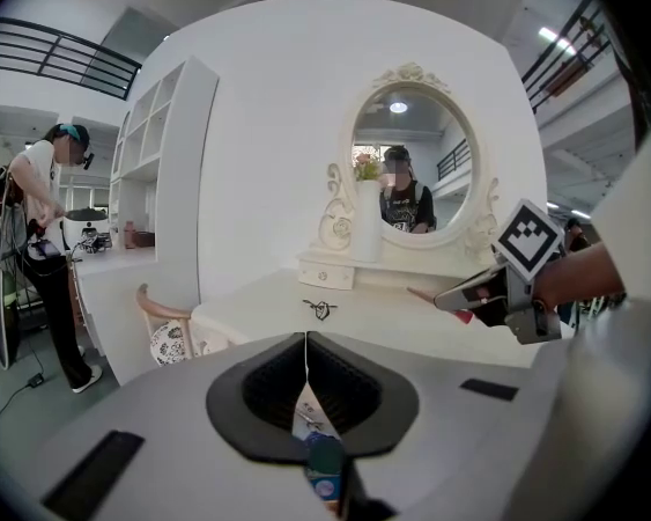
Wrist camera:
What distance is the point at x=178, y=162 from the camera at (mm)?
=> 610
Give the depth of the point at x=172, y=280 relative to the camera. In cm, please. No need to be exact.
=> 70
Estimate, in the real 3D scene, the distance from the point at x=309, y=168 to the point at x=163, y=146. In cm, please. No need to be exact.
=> 71
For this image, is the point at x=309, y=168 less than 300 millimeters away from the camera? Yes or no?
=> No
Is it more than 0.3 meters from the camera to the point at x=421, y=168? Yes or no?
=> Yes
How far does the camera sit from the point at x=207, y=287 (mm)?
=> 864
